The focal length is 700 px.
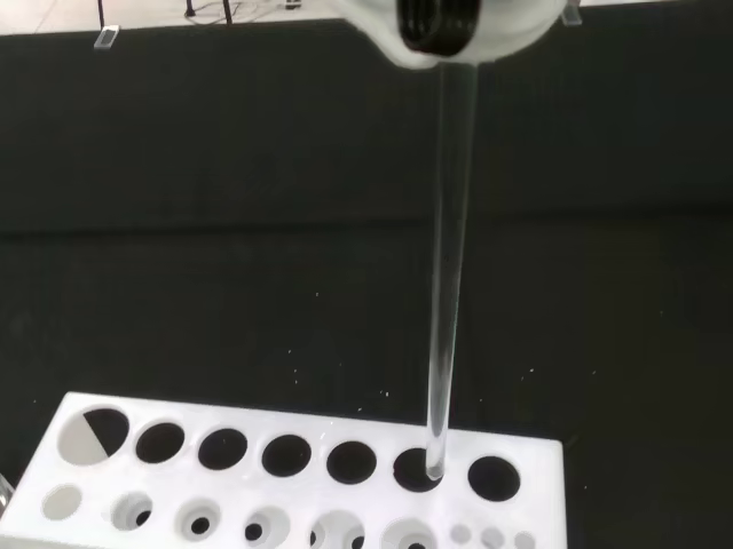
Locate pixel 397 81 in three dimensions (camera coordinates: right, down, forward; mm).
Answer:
(27, -187, 672)

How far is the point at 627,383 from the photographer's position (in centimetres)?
42.6

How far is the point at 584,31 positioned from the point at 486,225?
32.2 centimetres

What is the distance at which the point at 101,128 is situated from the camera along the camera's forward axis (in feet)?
2.087

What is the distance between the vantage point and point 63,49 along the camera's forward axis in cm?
74.2

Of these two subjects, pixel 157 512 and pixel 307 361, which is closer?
pixel 157 512

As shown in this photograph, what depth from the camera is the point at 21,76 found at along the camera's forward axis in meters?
0.707

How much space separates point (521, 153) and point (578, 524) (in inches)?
12.61

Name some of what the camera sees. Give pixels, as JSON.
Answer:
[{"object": "glass rod", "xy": [449, 263]}]

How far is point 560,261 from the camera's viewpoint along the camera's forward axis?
49.9 centimetres

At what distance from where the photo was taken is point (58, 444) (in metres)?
0.312

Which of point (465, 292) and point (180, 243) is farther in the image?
point (180, 243)

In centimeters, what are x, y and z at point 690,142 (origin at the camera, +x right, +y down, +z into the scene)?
(26.7, -11.1, 58.9)

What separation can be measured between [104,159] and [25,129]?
0.097m

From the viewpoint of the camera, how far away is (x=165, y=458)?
1.036ft

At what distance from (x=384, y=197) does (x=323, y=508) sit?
315 millimetres

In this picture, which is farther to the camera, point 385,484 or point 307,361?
point 307,361

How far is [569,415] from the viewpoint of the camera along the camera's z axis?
1.351 ft
